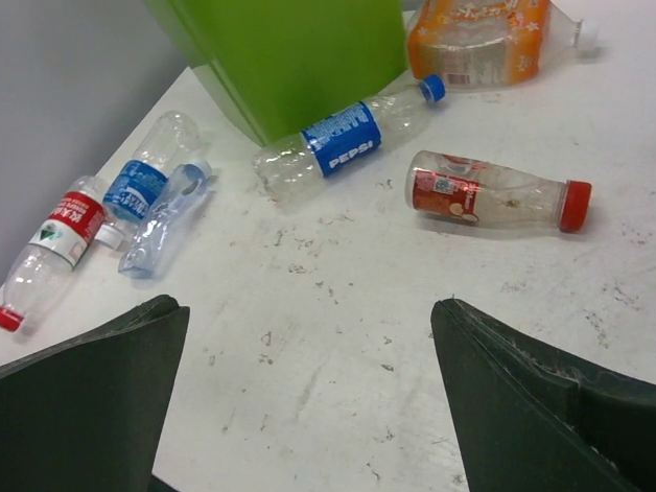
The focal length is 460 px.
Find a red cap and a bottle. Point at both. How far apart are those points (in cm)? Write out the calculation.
Red cap: pixel (576, 204), depth ≈ 35.5 cm
Bottle: pixel (308, 156), depth ≈ 49.7 cm
Difference across the image ≈ 22.3 cm
Depth difference = 49.7 - 35.5 = 14.2 cm
Distance = sqrt(difference across the image^2 + depth difference^2) = sqrt(22.3^2 + 14.2^2) = 26.4 cm
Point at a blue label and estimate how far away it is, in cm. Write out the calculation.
Position in the image: (343, 136)
Edges: (314, 153), (375, 122)
Apparent size = sqrt((375 - 314)^2 + (153 - 122)^2) = 68 px
Actual size ≈ 7.4 cm
Distance = focal length * actual size / apparent size = 460 * 7.4 / 68 = 50.1 cm
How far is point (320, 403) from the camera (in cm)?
37.4
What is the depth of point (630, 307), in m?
0.33
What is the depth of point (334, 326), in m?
0.41
